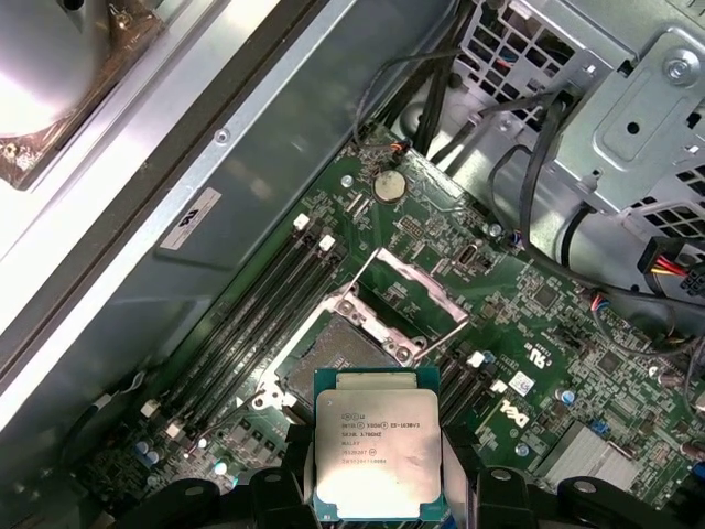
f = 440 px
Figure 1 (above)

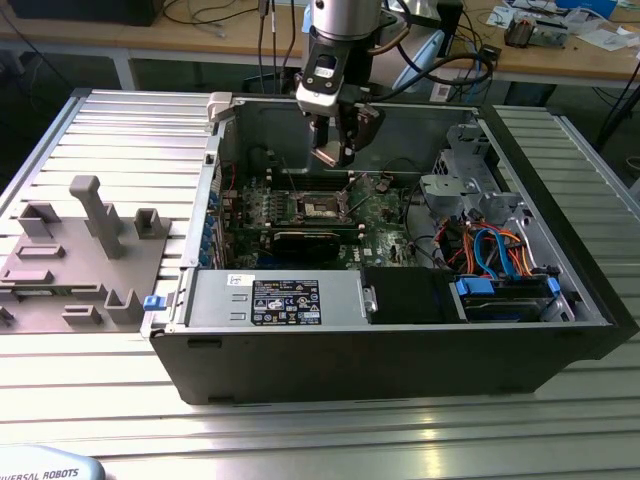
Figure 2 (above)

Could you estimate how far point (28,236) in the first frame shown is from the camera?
It's about 30.9 cm away.
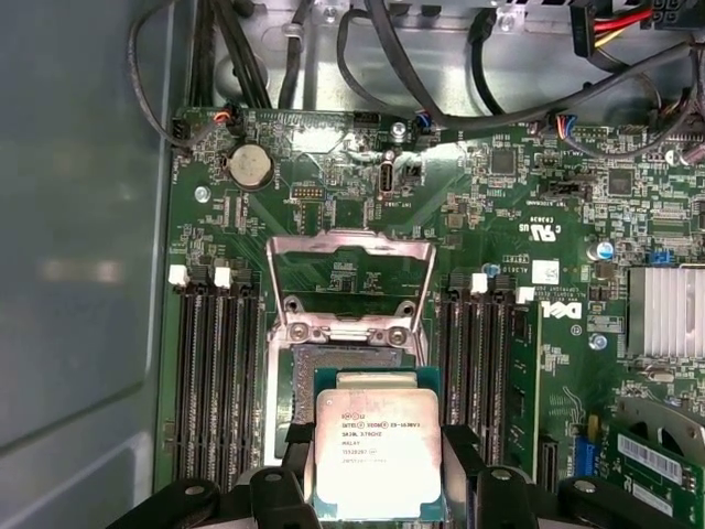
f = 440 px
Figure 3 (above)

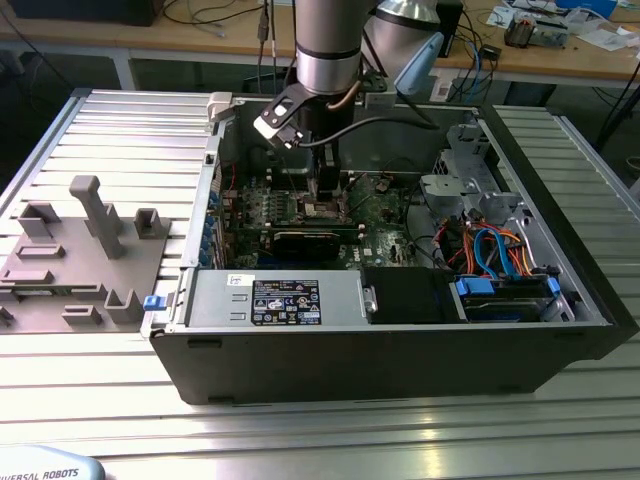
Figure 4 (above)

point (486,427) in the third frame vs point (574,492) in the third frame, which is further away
Point (486,427) in the third frame is the more distant one.
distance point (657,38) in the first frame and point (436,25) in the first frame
Estimated: 12.6 cm.
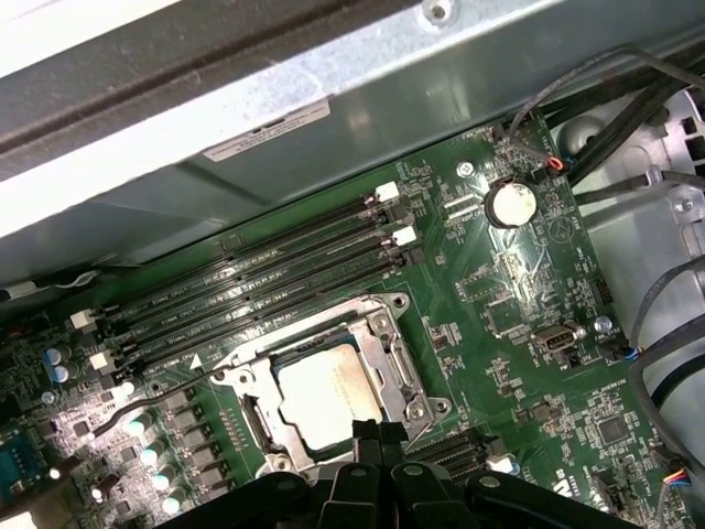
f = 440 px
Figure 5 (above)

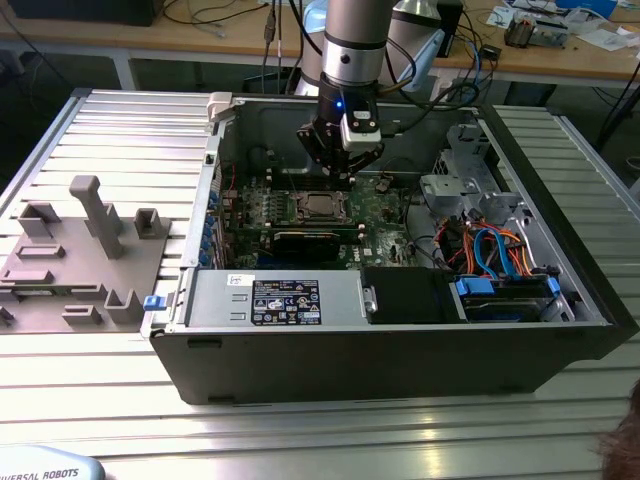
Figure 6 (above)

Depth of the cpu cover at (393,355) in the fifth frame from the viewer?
Close to 20.4 cm.
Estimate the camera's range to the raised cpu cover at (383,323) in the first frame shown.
About 27.4 cm.
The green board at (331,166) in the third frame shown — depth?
It's about 21.3 cm away.
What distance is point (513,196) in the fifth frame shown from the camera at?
Point (513,196) in the fifth frame shown sits about 20.0 cm away.
